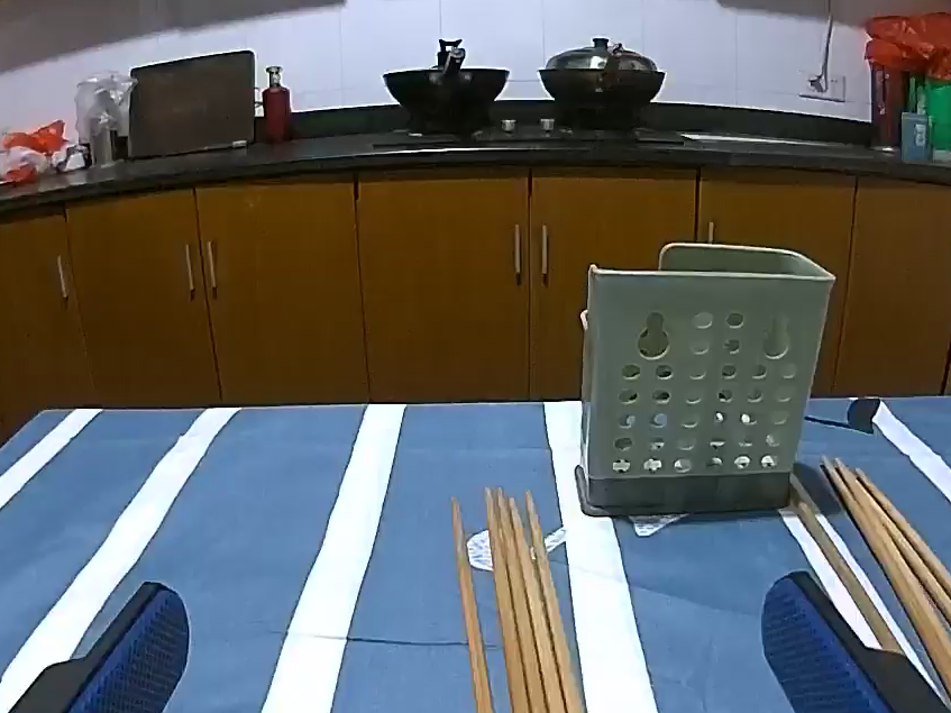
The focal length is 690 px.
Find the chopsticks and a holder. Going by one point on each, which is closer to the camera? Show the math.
Chopsticks: pixel (541, 702), depth ≈ 25.4 cm
Holder: pixel (704, 376), depth ≈ 35.2 cm
Depths: 25.4 < 35.2
Answer: chopsticks
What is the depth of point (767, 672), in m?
0.265
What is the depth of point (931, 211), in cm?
144.4
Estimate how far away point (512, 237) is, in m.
1.495
